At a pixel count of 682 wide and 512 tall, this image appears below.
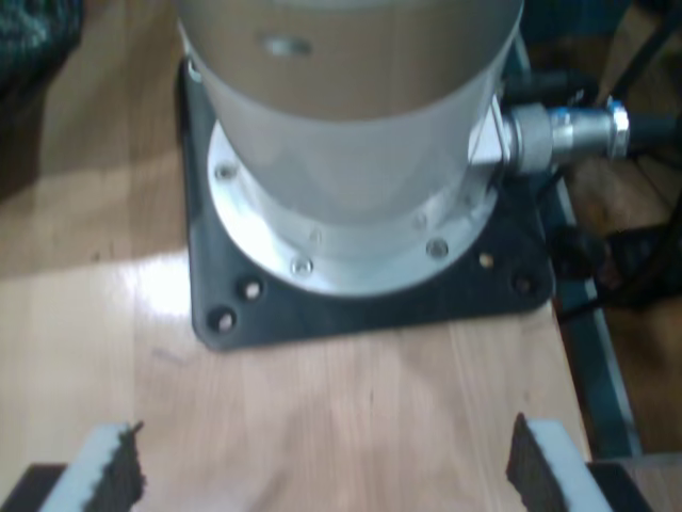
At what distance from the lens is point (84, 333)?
0.265m

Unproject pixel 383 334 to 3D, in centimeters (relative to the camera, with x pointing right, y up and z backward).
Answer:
(1.6, -2.9, -26.0)

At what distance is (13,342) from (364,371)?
0.142 m

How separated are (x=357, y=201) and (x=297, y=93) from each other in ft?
0.206

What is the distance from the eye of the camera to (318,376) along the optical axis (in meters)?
0.255

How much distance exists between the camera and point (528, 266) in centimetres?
26.4

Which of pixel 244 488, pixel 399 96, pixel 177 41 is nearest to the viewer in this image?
pixel 399 96

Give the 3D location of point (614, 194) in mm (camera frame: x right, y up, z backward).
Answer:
(447, 109, -1076)

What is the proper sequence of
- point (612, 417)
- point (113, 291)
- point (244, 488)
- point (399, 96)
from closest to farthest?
1. point (399, 96)
2. point (244, 488)
3. point (113, 291)
4. point (612, 417)

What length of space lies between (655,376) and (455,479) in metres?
0.842

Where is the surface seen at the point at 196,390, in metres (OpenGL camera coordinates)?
(-0.057, -0.051, -0.255)

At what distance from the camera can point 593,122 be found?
243mm

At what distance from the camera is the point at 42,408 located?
255 mm

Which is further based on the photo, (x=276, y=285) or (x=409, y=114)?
(x=276, y=285)

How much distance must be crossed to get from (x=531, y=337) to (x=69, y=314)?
18.7 centimetres

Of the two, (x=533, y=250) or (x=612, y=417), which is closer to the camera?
(x=533, y=250)

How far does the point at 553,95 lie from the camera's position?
264 mm

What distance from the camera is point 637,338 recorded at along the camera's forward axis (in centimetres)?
98.2

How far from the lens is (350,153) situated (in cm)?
17.5

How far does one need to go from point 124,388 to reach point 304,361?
0.071m

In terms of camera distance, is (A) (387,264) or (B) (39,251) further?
(B) (39,251)

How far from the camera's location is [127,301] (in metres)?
0.268

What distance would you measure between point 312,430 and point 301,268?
0.062m
